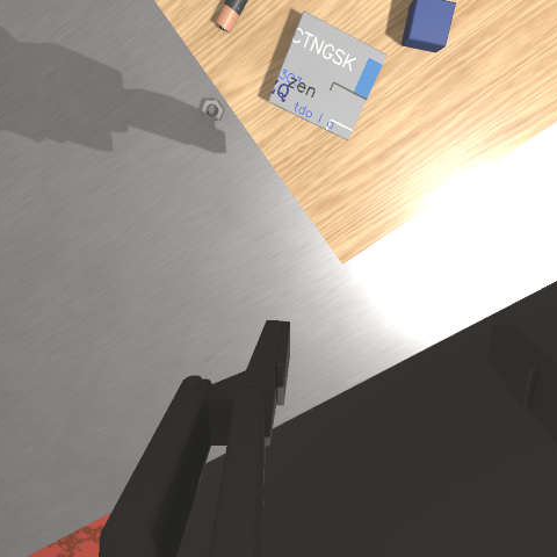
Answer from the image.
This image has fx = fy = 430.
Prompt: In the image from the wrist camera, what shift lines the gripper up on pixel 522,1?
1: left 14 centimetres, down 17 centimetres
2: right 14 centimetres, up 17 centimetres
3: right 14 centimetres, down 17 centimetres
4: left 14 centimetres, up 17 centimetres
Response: 2

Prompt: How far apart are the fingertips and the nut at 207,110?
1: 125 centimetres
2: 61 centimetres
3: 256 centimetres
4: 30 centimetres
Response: 4

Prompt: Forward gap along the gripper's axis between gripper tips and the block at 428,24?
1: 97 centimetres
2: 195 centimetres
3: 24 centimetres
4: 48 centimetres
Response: 3

